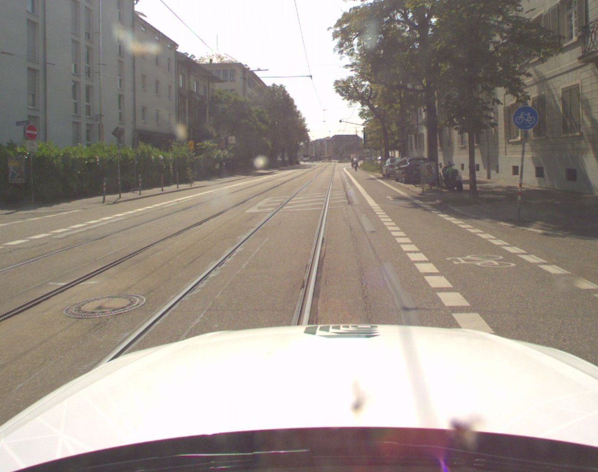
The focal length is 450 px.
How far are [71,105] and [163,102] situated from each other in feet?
51.8

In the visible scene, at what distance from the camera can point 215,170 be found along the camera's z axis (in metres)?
41.4

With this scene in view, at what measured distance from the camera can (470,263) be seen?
21.4 feet

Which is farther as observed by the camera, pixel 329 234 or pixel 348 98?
pixel 348 98

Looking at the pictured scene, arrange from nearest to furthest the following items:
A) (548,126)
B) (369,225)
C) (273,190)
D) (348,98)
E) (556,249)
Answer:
(556,249) < (369,225) < (548,126) < (273,190) < (348,98)

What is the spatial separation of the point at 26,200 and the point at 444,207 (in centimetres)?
1586

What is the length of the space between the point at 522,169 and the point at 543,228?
11341 mm

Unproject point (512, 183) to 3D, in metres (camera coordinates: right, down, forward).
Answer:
(10.17, -2.41, 20.50)

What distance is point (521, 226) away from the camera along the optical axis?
10330 millimetres

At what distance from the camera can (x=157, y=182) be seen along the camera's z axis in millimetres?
28699

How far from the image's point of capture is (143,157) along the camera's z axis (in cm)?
2647

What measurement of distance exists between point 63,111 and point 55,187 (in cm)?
1283

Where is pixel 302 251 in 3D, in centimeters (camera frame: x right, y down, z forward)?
(9, 22, 764)

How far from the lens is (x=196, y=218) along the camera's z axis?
40.9 ft

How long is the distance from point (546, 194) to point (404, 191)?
6433mm

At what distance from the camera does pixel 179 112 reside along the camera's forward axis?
49.6 metres

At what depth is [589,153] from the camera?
14339 mm

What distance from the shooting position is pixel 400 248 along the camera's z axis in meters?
7.60

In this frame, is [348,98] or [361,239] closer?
[361,239]

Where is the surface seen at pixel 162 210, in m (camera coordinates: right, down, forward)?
(-4.29, -0.88, 14.89)

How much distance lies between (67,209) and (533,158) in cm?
1865

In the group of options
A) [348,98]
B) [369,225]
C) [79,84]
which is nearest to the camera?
[369,225]

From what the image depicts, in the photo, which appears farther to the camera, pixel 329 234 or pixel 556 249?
pixel 329 234
